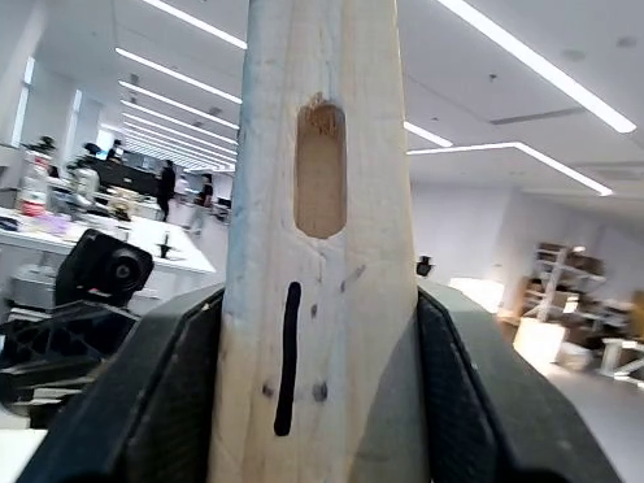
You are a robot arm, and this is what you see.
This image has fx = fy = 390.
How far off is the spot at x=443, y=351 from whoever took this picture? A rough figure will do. Roughly 7cm.
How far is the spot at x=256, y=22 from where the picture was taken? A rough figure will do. Roughly 10cm.
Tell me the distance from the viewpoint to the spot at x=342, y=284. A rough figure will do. Roughly 8cm.
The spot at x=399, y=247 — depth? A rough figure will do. Roughly 8cm.
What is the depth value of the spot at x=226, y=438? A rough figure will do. Roughly 7cm.
